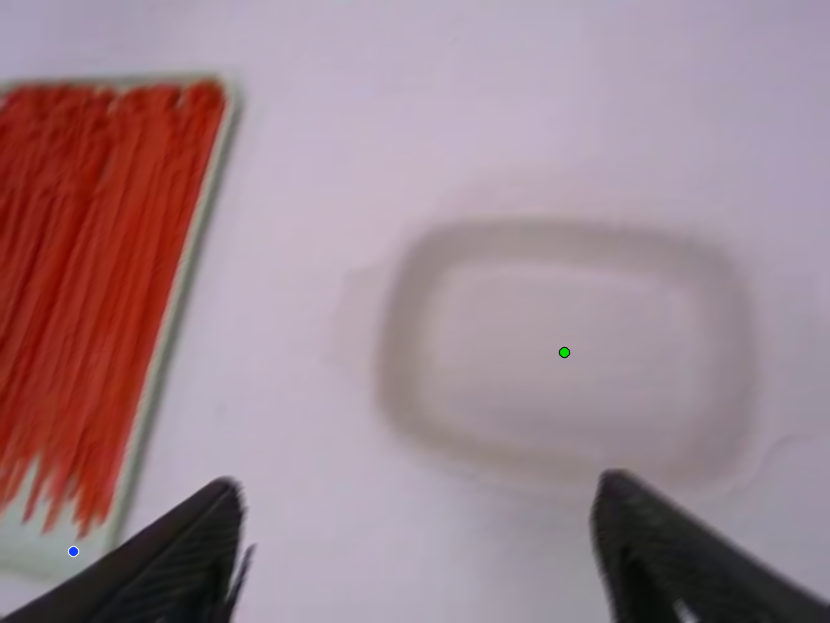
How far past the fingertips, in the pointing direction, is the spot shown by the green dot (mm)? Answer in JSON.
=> {"answer_mm": 183}
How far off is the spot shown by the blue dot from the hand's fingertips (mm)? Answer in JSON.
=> {"answer_mm": 338}
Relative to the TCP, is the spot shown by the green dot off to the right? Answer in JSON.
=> {"answer": true}
